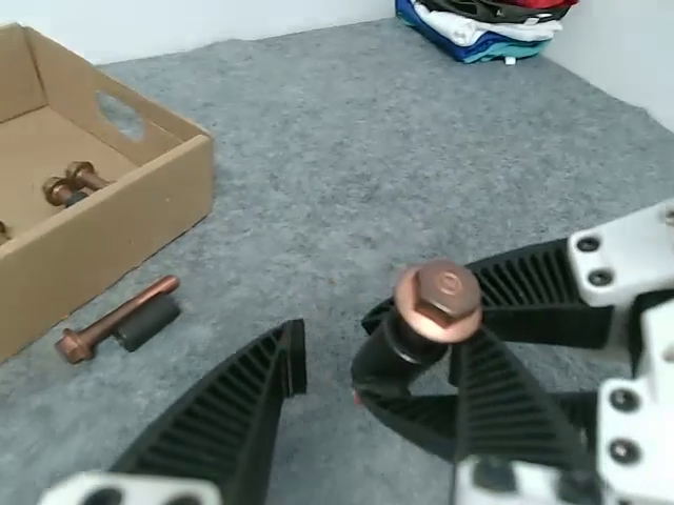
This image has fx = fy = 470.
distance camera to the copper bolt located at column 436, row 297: 10.7 cm
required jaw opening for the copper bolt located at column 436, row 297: 1.9 cm
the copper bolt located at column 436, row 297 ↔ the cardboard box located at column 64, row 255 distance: 21.5 cm
